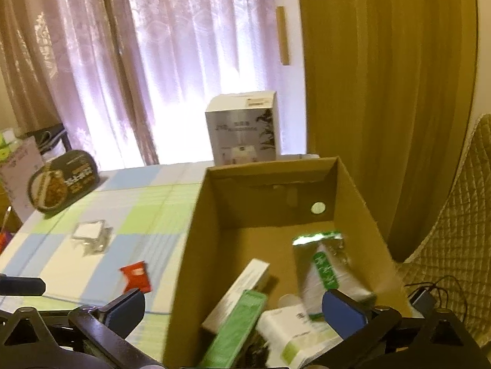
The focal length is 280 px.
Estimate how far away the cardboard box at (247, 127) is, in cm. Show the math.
True size ≈ 13.7 cm
Endpoints: (208, 131), (278, 125)
Size in the image = √((278 - 208)² + (131 - 125)²) = 70 px
Distance = focal length × true size / size in the image = 280 × 13.7 / 70 = 54.8 cm
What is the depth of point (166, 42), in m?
1.239
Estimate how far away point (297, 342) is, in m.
0.247
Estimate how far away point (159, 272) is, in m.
0.454
